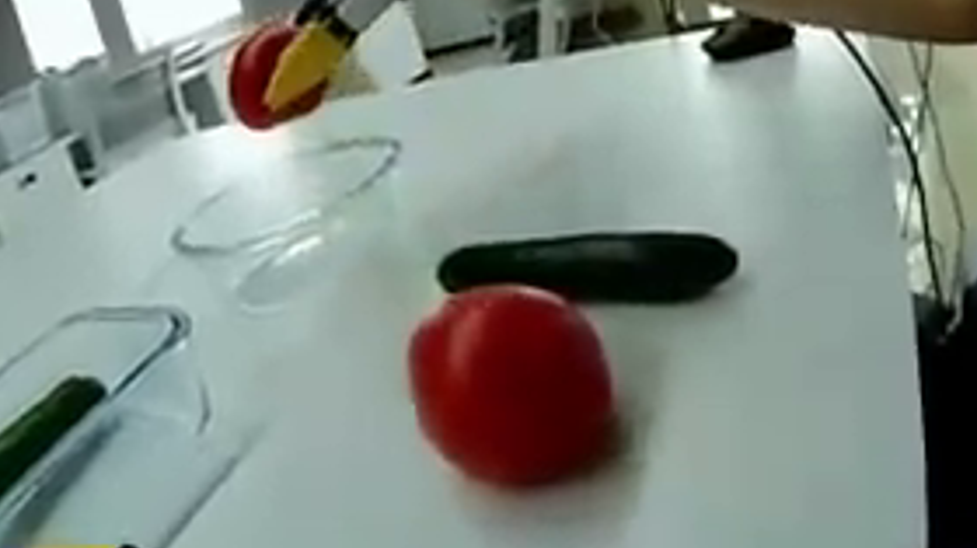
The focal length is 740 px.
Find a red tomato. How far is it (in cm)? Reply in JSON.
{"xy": [507, 364], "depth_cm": 23.7}
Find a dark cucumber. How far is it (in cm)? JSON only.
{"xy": [647, 267], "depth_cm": 33.8}
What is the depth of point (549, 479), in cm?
25.6
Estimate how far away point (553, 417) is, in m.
0.237
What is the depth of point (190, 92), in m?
2.810
